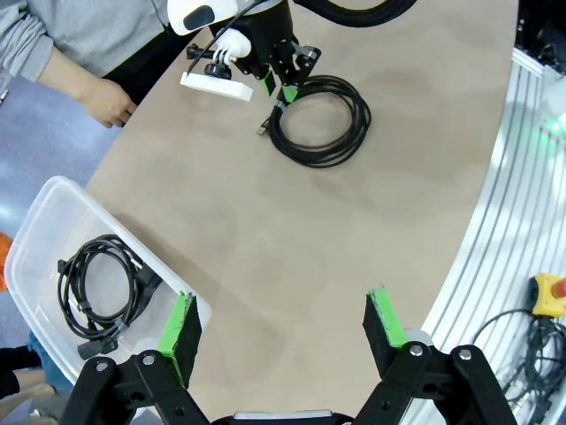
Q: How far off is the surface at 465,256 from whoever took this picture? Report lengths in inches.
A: 21.5
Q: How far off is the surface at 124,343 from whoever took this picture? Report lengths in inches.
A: 17.2
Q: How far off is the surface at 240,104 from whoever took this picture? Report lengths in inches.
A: 20.3
